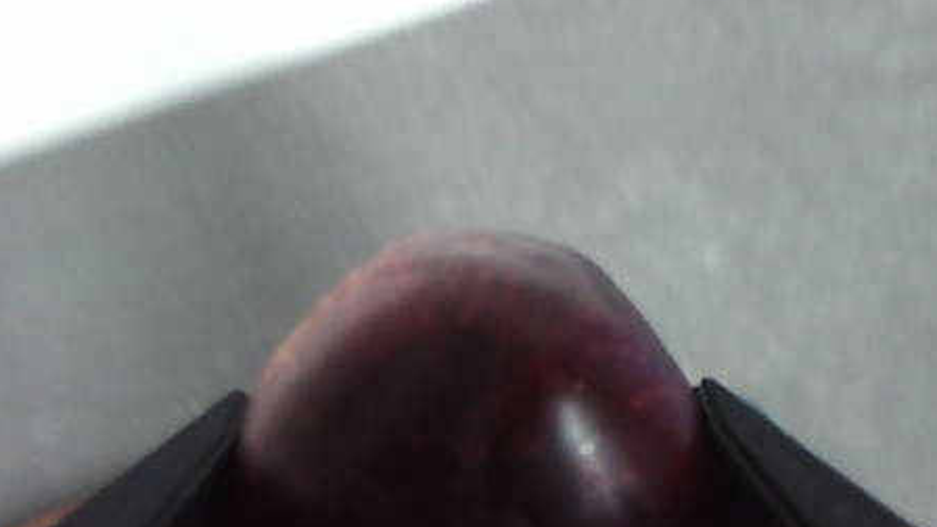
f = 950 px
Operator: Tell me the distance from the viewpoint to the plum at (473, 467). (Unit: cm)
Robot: 8.5 centimetres.
